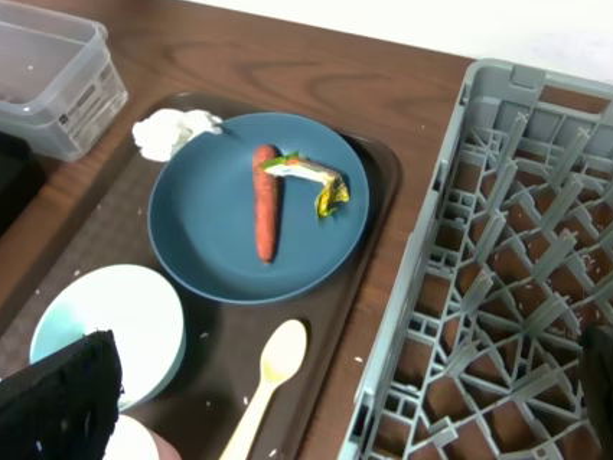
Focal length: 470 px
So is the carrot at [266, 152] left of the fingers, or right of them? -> left
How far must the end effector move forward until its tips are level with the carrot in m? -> 0.384
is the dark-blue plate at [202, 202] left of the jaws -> Yep.
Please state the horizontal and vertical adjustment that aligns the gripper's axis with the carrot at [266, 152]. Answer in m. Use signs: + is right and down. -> [-0.079, 0.085]
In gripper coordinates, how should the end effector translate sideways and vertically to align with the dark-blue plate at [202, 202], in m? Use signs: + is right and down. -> [-0.141, 0.129]
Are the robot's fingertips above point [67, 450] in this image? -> Yep.
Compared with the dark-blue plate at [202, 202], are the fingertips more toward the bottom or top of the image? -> Bottom.
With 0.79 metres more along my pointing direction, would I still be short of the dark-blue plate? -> Nope.
